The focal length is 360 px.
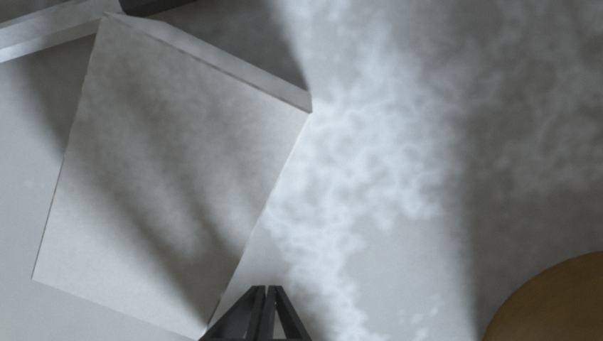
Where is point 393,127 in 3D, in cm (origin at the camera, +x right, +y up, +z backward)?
(2.3, 1.1, -9.2)

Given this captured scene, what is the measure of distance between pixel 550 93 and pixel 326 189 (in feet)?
0.20

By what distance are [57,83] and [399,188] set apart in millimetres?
91

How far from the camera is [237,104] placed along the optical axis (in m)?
0.06

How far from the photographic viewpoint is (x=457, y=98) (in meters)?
0.09

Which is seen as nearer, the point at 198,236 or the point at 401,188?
the point at 198,236

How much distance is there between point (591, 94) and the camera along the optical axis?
0.291ft

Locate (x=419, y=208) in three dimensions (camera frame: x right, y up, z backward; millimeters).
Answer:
(32, -10, -99)

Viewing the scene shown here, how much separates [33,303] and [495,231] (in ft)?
0.46

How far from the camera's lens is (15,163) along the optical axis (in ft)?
0.32

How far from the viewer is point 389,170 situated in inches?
3.78

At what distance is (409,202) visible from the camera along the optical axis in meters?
0.10

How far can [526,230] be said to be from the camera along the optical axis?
3.98 inches

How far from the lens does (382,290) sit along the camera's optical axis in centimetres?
10.8

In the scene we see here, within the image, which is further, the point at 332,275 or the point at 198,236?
the point at 332,275

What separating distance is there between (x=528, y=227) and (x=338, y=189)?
0.06 m
